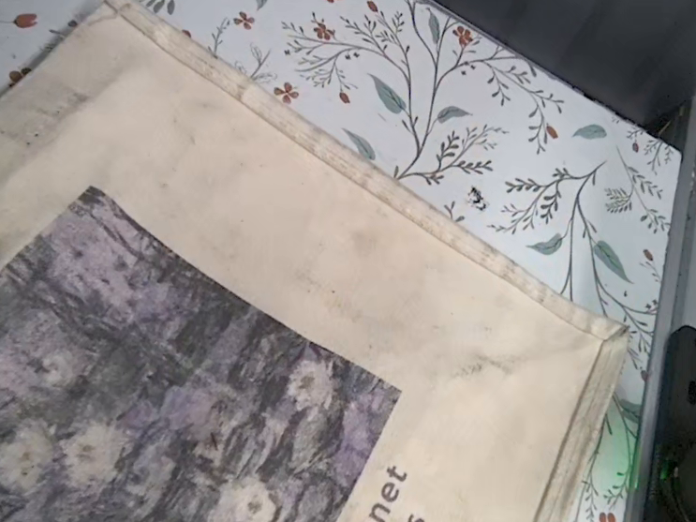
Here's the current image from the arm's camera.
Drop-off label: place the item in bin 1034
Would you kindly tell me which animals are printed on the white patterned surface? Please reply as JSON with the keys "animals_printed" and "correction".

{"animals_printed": false, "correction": "The white surface is printed with plants, not animals."}

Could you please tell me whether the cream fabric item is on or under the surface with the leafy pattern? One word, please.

On

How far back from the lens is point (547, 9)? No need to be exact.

Approximately 509mm.

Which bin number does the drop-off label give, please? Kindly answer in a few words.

Bin 1034

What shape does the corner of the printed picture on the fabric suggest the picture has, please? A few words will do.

Rectangular, with straight edges

